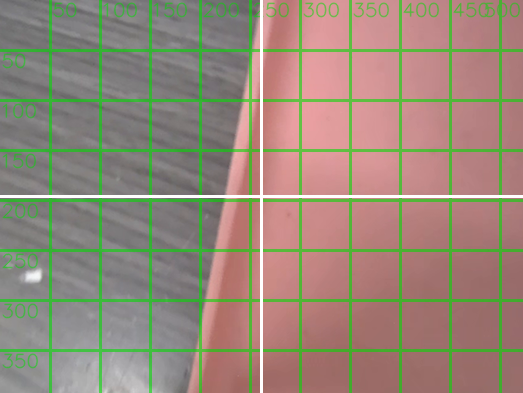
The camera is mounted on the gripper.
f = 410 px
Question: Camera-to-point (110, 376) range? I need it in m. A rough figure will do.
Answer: It's 0.10 m away.

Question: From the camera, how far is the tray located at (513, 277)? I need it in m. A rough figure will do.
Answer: 0.10 m.

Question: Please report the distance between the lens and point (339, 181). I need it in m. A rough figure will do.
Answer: The camera is 0.10 m from point (339, 181).

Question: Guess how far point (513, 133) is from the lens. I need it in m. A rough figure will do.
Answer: Point (513, 133) sits about 0.10 m away.

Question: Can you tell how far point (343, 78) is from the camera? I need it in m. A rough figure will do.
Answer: About 0.10 m from the camera.

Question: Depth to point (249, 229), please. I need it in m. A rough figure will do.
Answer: That's 0.10 m.

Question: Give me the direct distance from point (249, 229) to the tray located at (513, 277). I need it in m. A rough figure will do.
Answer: About 0.06 m.

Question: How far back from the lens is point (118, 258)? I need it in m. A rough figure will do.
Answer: Point (118, 258) sits about 0.11 m away.

